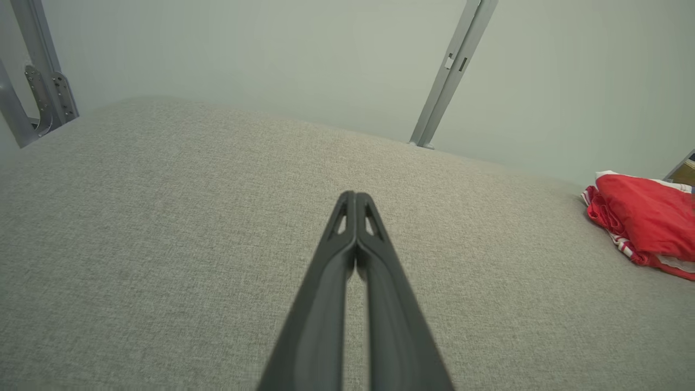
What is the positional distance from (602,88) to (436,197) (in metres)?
0.692

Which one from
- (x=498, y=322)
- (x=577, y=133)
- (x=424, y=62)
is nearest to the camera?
(x=498, y=322)

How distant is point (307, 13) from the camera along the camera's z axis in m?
0.549

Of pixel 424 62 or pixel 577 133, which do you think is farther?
pixel 577 133

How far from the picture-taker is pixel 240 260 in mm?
202

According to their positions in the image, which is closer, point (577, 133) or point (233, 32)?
point (233, 32)

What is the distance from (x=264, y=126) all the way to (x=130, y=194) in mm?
191

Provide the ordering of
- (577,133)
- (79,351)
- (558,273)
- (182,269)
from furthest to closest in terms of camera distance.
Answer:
(577,133)
(558,273)
(182,269)
(79,351)

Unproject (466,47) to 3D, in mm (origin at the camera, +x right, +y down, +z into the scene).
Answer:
(277, -325, 606)

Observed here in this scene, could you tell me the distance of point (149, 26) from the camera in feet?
1.697

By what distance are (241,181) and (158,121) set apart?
15.4 cm

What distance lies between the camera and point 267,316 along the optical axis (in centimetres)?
17.9

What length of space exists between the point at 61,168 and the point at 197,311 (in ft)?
0.655

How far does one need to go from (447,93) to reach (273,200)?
1.915 feet

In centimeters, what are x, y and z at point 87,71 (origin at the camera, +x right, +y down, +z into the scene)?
(-58.1, -25.8, 55.9)

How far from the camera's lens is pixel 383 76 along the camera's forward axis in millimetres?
644

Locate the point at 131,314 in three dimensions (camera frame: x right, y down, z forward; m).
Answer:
(-0.134, 0.079, 0.158)

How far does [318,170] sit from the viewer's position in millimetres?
312

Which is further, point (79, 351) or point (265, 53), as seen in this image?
point (265, 53)

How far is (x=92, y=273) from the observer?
0.553ft

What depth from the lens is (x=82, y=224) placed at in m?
0.192

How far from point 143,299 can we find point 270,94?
574 mm

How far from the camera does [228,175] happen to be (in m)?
0.270
